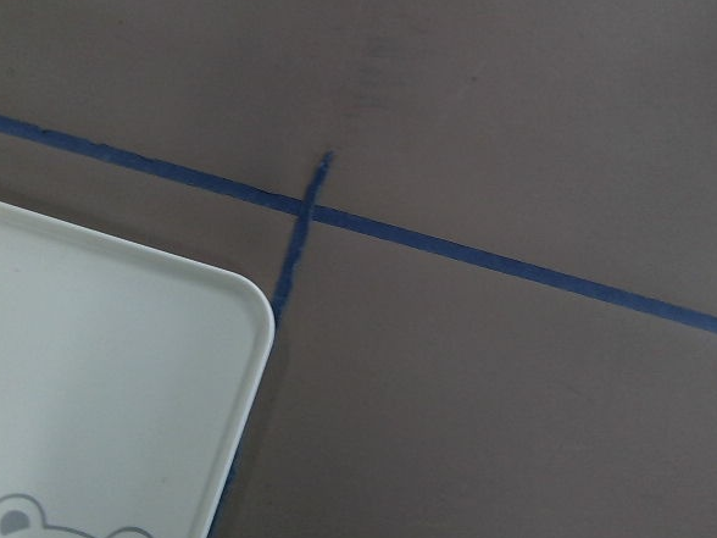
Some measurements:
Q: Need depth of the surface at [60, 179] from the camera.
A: 341 millimetres
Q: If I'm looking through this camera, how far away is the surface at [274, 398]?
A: 340 millimetres
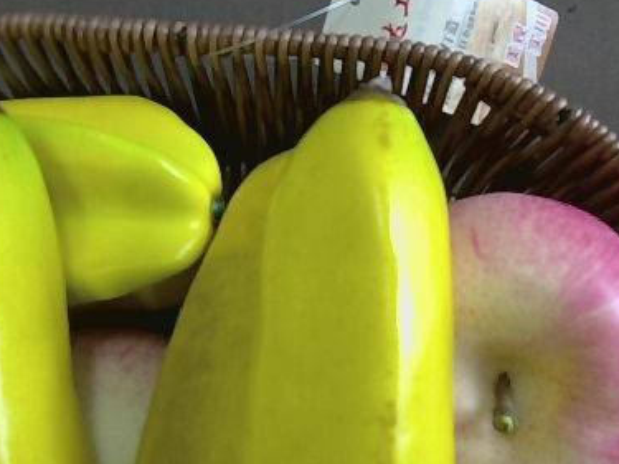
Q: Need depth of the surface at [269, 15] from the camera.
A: 255 millimetres
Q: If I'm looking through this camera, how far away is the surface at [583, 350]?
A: 161 millimetres
